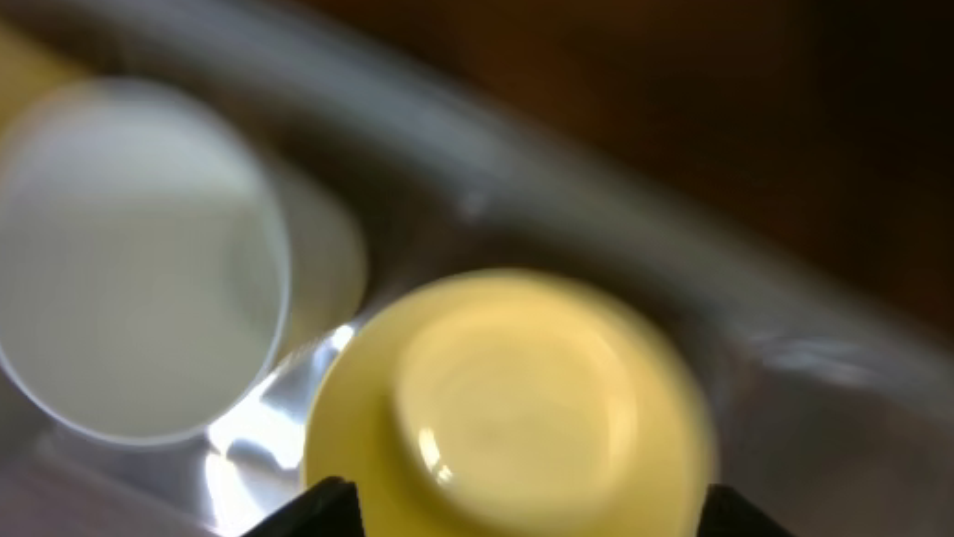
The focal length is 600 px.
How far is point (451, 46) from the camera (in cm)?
21.0
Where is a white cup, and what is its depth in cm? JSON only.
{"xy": [136, 284], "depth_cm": 13.2}
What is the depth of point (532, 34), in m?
0.209
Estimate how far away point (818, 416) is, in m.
0.225
